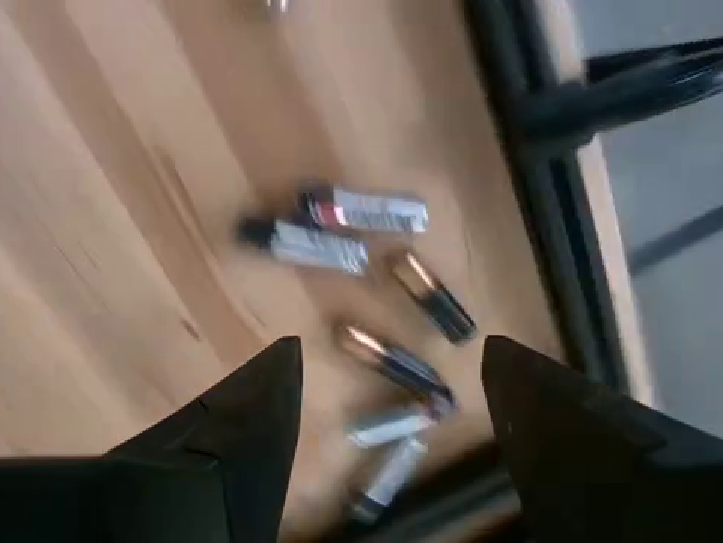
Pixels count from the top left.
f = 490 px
Input: would 4.9 cm of forward travel leave the gripper short of the dark battery at [449, 315]
Answer yes or no.
Output: Yes.
Input: would 20 cm of forward travel leave the gripper short of the silvery battery at [392, 477]
Answer yes or no.
Output: No.
Input: The dark battery at [449, 315] sits on which side of the fingers, left or right?
Output: right
Input: For the hand to aim right at the silvery battery at [392, 477], up or down according to its camera?
Output: down
